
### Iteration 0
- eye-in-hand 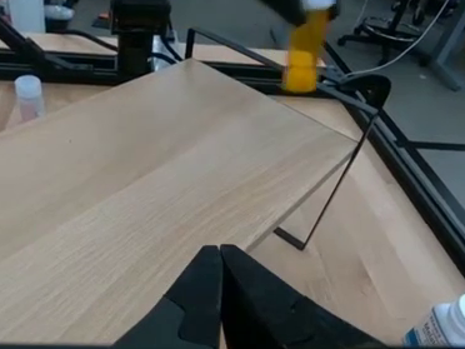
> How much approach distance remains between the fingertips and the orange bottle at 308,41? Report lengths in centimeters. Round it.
roughly 19 cm
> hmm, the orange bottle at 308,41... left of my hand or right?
right
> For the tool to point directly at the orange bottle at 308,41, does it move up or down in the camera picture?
up

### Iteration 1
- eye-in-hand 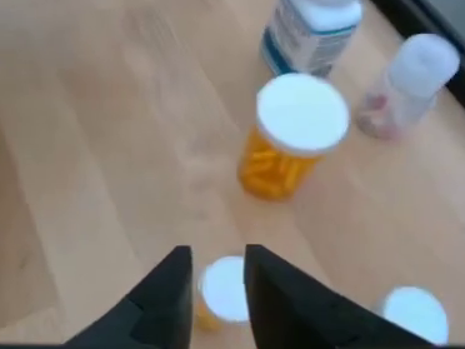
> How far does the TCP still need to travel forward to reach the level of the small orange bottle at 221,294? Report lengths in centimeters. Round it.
roughly 4 cm

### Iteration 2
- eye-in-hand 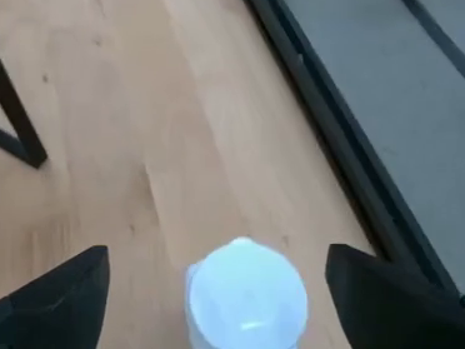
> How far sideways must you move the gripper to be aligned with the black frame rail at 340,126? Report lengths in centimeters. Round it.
9 cm to the right
